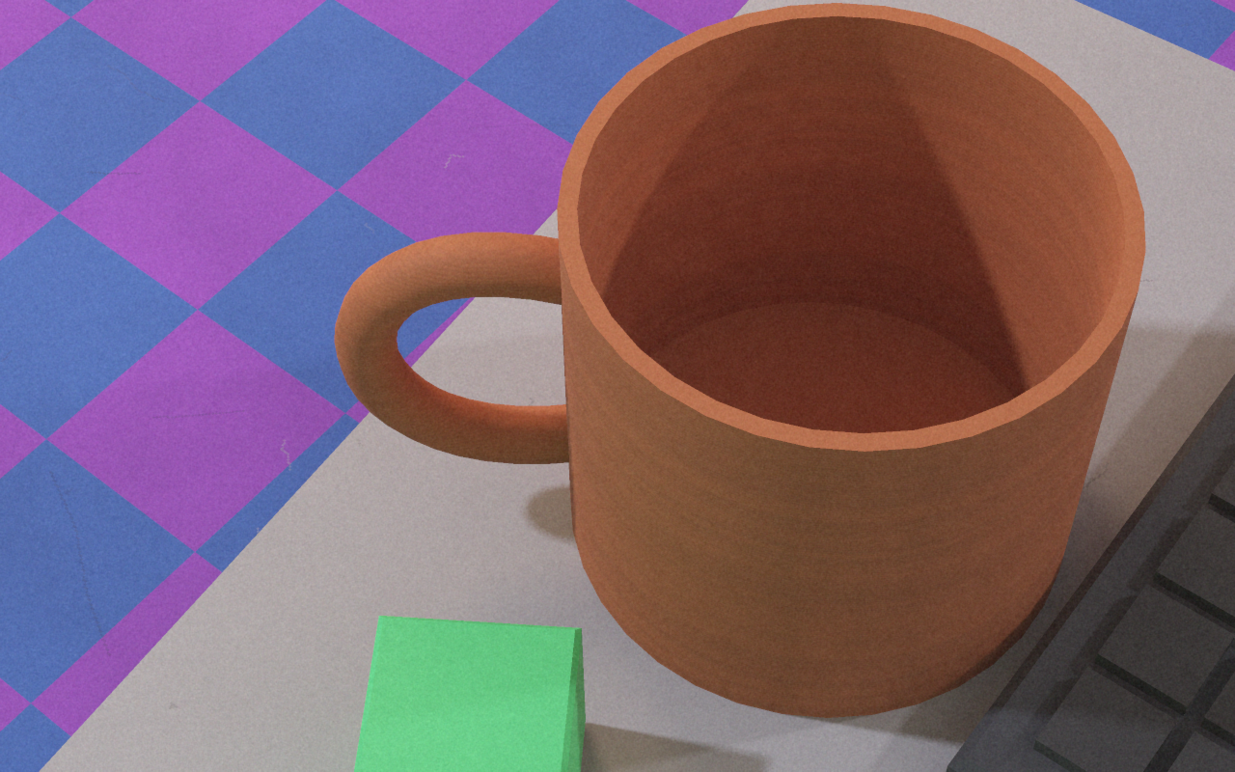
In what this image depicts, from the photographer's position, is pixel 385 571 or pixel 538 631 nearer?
pixel 538 631

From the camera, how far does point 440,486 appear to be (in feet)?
1.314

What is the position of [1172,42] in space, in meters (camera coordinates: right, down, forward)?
(0.114, -0.070, 0.464)

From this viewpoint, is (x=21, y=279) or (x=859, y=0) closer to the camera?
(x=21, y=279)

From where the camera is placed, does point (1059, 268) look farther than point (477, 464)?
No

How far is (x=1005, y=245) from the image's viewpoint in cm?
38.4

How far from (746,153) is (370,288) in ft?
0.239

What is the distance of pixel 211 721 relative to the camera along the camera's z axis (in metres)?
0.373

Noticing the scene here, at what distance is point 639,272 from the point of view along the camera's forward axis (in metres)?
0.389

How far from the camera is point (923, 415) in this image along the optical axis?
1.325ft

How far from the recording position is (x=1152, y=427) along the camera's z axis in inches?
16.02

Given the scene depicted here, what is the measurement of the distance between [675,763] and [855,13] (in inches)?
4.89

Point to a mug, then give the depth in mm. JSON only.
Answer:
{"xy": [810, 299], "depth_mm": 419}

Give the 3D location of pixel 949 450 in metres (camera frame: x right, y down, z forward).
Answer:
(0.046, 0.009, 0.313)

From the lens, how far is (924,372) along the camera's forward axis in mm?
409

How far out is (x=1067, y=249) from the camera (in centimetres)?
36.6

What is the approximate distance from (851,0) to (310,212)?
0.122 metres

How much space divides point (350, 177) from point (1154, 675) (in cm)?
18.4
